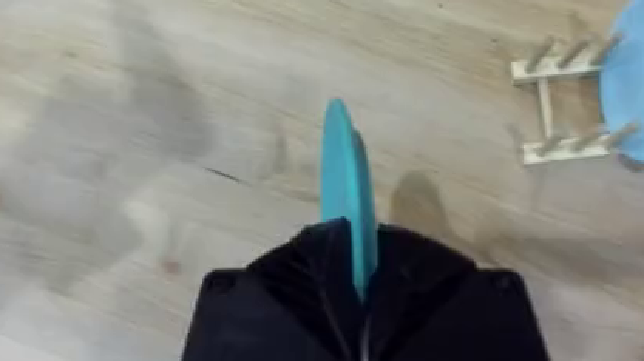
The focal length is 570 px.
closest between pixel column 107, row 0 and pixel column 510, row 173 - pixel column 510, row 173
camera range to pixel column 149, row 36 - 500 millimetres
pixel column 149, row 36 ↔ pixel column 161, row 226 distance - 165 millimetres
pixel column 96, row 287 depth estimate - 468 millimetres
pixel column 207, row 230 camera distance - 464 millimetres
